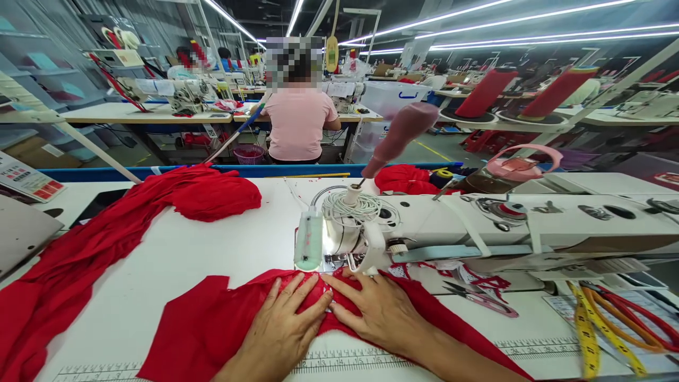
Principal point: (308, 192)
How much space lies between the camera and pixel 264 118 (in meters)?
1.00

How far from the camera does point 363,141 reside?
5.370 feet

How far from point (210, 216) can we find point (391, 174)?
0.49 meters

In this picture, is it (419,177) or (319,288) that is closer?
(319,288)

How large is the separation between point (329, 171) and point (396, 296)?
1.800 feet

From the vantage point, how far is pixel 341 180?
22.54 inches

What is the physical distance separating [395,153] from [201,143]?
196.9 centimetres

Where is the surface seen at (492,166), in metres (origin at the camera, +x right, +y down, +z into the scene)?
(0.454, -0.085, 0.414)

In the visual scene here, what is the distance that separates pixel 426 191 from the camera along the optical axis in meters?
0.41

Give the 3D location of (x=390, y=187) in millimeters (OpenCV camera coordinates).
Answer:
(218, -17, 445)

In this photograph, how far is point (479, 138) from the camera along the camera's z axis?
97.69 inches

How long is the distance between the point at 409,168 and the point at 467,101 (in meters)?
0.21

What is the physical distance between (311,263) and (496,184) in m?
0.62

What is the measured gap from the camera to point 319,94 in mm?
840

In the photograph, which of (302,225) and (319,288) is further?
(319,288)

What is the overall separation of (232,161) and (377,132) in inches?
58.08

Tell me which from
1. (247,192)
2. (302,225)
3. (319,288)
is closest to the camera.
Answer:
(302,225)

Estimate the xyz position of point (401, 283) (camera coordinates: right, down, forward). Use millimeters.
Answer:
(160, 206, 287)

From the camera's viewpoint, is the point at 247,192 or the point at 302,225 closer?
the point at 302,225

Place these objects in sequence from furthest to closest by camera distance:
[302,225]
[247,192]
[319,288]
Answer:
[247,192] > [319,288] > [302,225]

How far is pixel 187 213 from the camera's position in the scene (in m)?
0.39

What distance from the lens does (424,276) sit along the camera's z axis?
0.33m

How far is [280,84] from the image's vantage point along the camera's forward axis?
128.2cm
